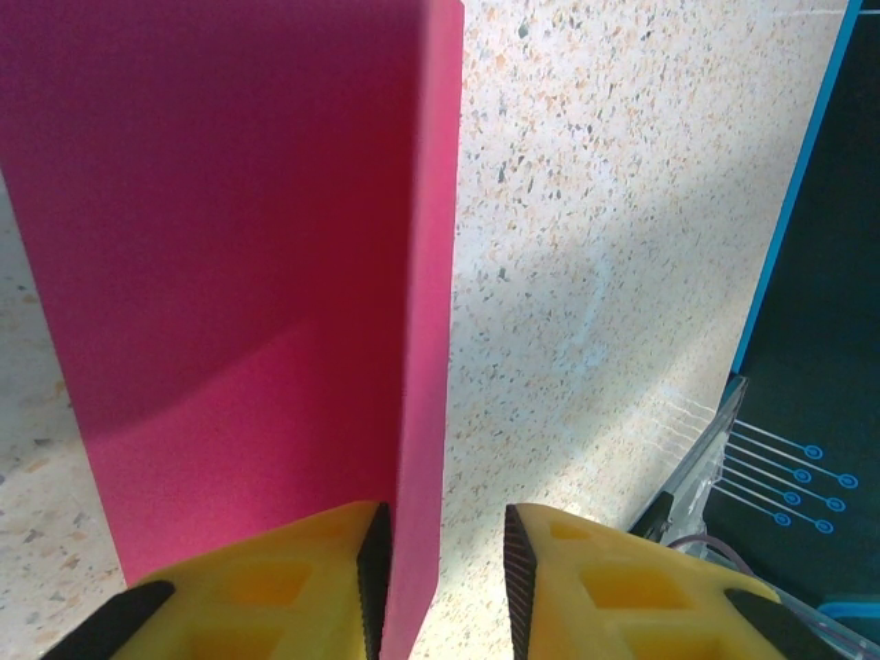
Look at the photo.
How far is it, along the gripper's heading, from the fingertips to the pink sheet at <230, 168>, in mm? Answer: 27
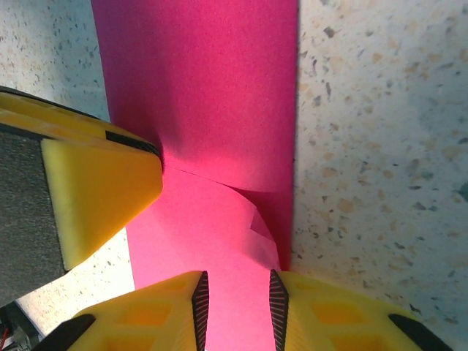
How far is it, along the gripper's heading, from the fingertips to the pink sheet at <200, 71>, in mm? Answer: 35
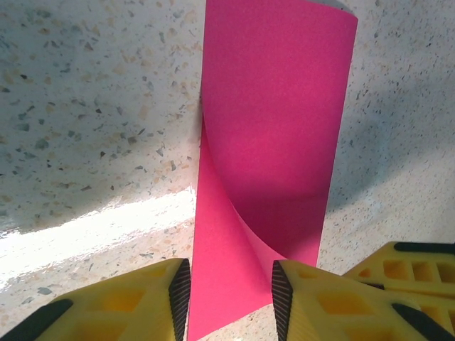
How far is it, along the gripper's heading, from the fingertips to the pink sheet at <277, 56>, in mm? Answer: 74
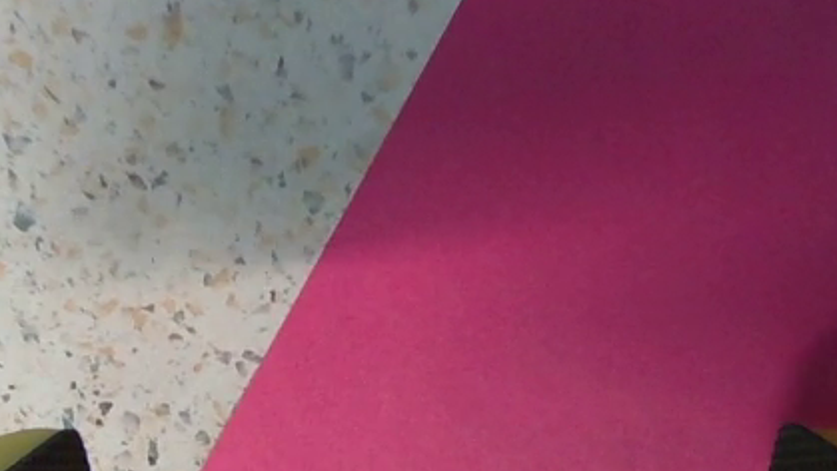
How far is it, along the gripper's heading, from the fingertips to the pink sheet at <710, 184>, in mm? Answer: 16
